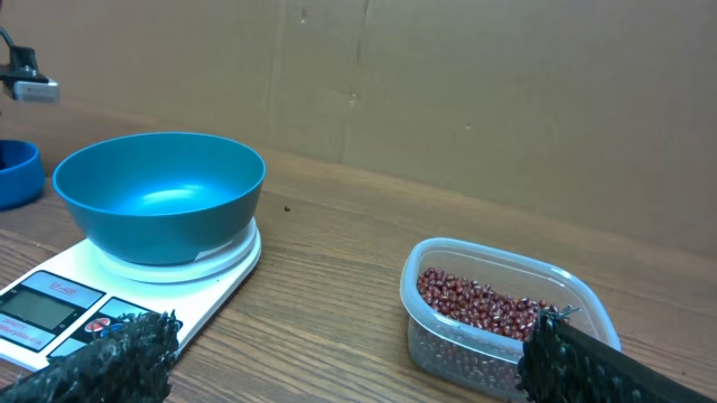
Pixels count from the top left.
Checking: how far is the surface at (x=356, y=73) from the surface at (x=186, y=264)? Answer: 40.1 centimeters
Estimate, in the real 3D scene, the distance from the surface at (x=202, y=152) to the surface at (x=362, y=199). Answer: 23.5 centimeters
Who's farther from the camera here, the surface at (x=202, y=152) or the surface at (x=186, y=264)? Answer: The surface at (x=202, y=152)
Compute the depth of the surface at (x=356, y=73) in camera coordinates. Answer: 57.8 centimeters
